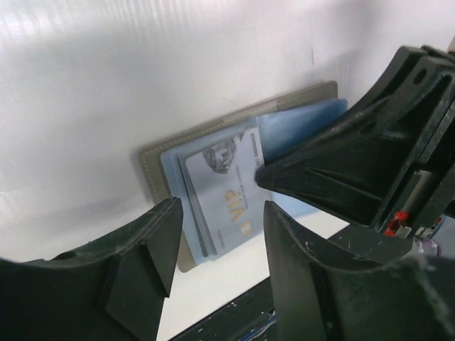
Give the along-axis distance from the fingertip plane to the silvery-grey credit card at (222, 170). about 3.4 centimetres
